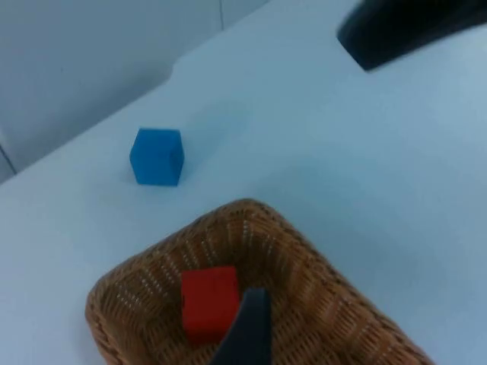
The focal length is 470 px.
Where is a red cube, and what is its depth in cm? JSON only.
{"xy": [207, 303], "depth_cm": 40.2}
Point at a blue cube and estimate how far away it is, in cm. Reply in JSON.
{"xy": [157, 157], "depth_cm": 54.0}
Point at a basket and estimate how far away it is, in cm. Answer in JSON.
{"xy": [319, 274], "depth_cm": 42.1}
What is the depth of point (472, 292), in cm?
46.4
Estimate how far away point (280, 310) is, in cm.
45.3
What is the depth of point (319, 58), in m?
0.746
